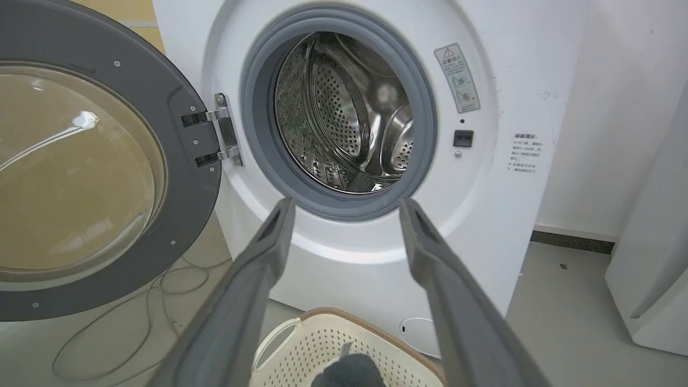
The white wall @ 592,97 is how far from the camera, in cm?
62.7 centimetres
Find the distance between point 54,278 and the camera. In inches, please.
14.1 inches
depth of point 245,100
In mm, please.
455 millimetres
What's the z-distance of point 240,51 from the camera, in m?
0.422 metres
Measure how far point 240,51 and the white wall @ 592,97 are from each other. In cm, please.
80.6 centimetres
